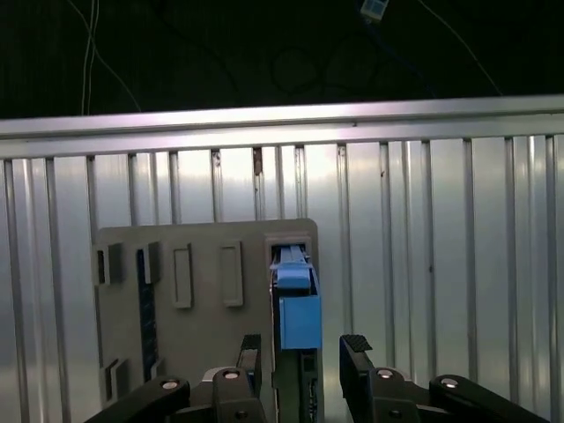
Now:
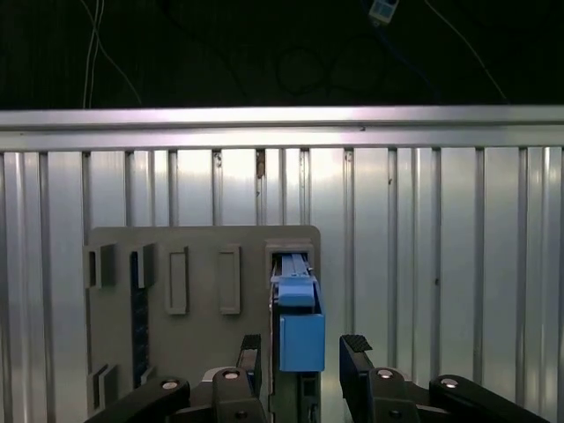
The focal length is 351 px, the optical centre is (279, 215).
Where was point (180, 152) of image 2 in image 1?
[180, 153]
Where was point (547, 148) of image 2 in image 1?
[532, 137]
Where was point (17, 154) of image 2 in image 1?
[24, 161]
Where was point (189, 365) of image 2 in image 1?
[196, 356]
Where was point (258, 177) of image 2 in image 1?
[256, 174]
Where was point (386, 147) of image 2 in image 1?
[377, 141]
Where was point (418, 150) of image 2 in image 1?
[408, 143]
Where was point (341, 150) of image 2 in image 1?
[334, 145]
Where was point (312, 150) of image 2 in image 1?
[306, 146]
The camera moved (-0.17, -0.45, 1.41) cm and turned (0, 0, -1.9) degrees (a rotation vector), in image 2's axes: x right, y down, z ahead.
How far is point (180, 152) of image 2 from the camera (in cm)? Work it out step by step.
Match in image 1: (180, 153)
Lens distortion: small
Corrected for the turn = (180, 153) rotated by (0, 0, 1.9) degrees = (182, 150)
Shift in x = 182 - 180 = 2 px, too small to triangulate
Estimated depth ≈ 31.8 cm
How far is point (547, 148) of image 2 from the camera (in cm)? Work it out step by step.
Match in image 1: (532, 137)
Lens distortion: small
Corrected for the turn = (532, 137) rotated by (0, 0, 1.9) degrees = (534, 145)
Shift in x = 534 - 547 = -13 px
Pixels from centre = 534 - 279 = 255 px
Depth = (focal length × move right - pixels from centre × move ahead) / shift = (351 × (-0.17) - 255 × 1.41) / (-13) = (-59.67 - 359.55) / (-13) = -419.22 / (-13) = 32.2 cm
